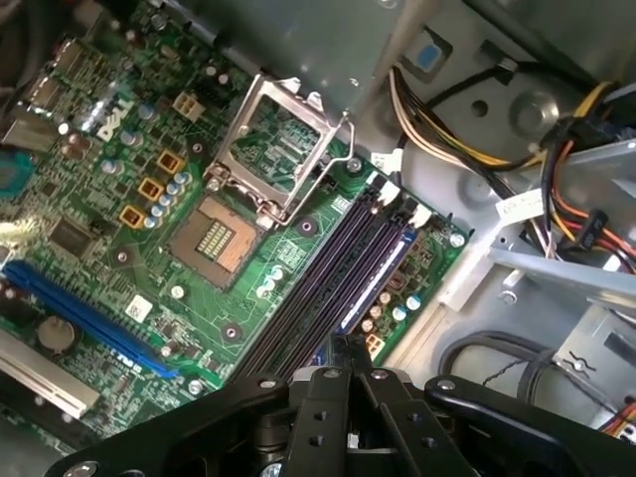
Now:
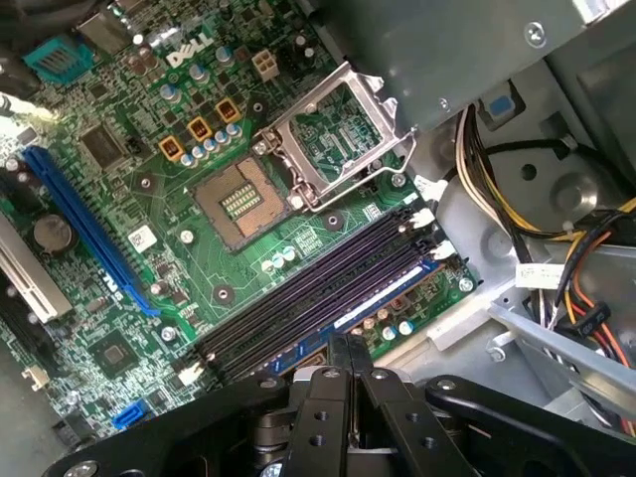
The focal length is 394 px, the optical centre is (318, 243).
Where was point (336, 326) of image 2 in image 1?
[343, 325]
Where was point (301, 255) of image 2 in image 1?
[290, 270]
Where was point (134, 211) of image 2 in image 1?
[122, 286]
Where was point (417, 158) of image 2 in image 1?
[365, 137]
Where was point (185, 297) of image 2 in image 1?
[197, 348]
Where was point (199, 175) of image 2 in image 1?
[167, 231]
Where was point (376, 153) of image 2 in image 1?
[319, 149]
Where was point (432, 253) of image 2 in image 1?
[411, 223]
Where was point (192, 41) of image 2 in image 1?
[114, 110]
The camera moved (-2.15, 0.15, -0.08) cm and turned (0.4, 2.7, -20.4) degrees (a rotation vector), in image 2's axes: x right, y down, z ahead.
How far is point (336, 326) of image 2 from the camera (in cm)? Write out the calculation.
Match in image 1: (343, 325)
Lens distortion: small
Corrected for the turn = (343, 325) rotated by (-0.4, -2.7, 20.4) degrees = (294, 328)
Disparity in x = 294 - 336 = -42 px
Pixels from centre = 294 - 318 = -24 px
Depth = (focal length * move right - pixels from centre * move ahead) / disparity = (394 * (-2.15) - (-24) * (-0.08)) / (-42) = (-847.1 - 1.92) / (-42) = -849.02 / (-42) = 20.2 cm
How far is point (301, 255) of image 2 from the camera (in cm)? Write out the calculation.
Match in image 1: (290, 270)
Lens distortion: small
Corrected for the turn = (290, 270) rotated by (-0.4, -2.7, 20.4) degrees = (263, 258)
Disparity in x = 263 - 301 = -38 px
Pixels from centre = 263 - 318 = -55 px
Depth = (focal length * move right - pixels from centre * move ahead) / disparity = (394 * (-2.15) - (-55) * (-0.08)) / (-38) = (-847.1 - 4.4) / (-38) = -851.5 / (-38) = 22.4 cm
